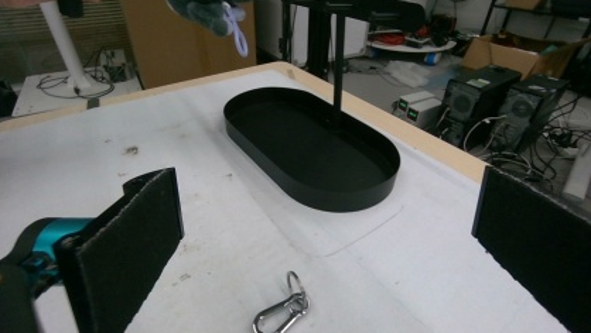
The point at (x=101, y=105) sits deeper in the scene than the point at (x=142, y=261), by 50.4 centimetres.
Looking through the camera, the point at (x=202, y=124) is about 49.1 centimetres away.
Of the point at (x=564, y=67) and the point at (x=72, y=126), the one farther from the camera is the point at (x=564, y=67).
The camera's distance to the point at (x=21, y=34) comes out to 217.3 centimetres.
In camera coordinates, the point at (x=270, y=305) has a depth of 25.1 centimetres.
